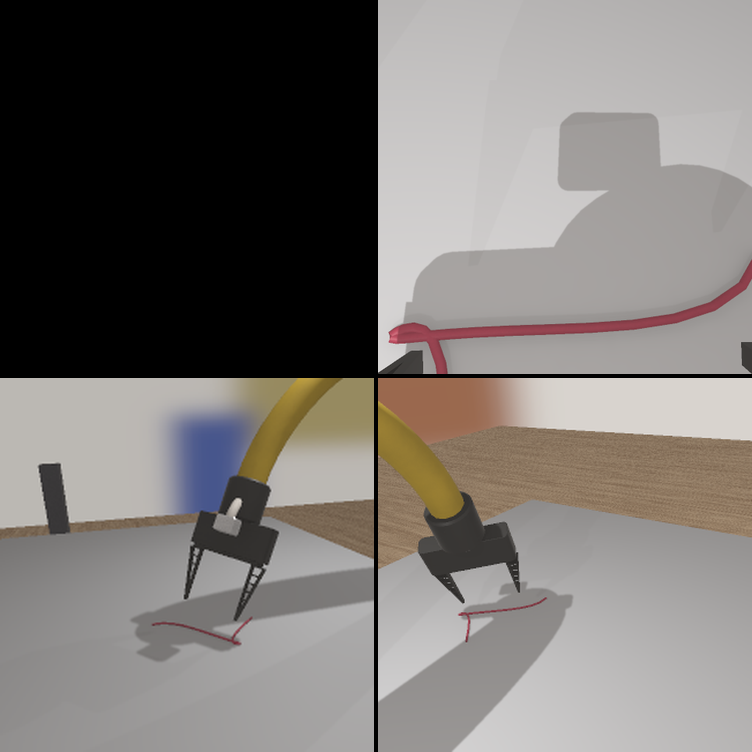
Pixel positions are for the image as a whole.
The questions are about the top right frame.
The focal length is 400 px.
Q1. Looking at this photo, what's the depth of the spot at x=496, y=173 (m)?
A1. 0.184 m

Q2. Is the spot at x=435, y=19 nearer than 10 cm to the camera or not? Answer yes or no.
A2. no

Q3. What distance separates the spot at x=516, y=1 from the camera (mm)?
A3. 233 mm

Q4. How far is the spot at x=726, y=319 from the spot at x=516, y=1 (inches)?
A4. 7.8 in

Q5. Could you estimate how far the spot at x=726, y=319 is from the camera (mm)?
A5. 172 mm

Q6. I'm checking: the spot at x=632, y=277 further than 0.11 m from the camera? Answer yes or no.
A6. yes

